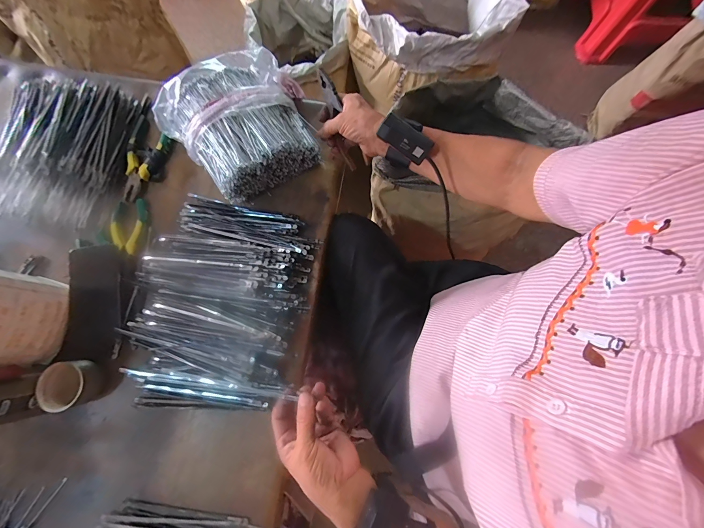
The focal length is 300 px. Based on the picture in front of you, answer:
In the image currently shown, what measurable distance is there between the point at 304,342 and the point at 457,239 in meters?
0.496

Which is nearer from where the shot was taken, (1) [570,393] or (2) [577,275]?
(1) [570,393]

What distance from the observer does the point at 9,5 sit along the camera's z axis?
2.456 feet

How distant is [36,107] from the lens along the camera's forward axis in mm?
522

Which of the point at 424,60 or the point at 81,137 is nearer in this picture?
the point at 81,137

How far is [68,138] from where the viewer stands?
0.499 m

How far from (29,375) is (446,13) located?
123.6cm

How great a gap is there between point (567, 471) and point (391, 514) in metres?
0.162

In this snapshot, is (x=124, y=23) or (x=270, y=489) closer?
(x=270, y=489)

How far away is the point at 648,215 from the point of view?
19.2 centimetres

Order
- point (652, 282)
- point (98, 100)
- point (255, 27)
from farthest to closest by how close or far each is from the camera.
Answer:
point (255, 27), point (98, 100), point (652, 282)

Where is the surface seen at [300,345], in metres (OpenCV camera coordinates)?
(-0.079, 0.123, 0.462)

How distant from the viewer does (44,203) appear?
486 mm

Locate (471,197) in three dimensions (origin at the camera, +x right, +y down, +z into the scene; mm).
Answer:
(166, -93, 423)

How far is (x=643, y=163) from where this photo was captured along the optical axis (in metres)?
0.222

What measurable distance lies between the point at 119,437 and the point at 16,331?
0.645 ft

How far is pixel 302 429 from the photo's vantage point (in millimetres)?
323

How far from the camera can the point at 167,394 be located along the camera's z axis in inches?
17.39

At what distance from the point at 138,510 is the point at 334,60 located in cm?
97.2

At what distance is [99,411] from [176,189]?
362 mm

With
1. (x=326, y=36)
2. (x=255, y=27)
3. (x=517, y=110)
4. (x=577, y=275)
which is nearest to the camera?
(x=577, y=275)

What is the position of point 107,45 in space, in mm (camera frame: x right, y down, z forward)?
(-671, -600, 836)

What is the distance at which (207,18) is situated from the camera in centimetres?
144.9
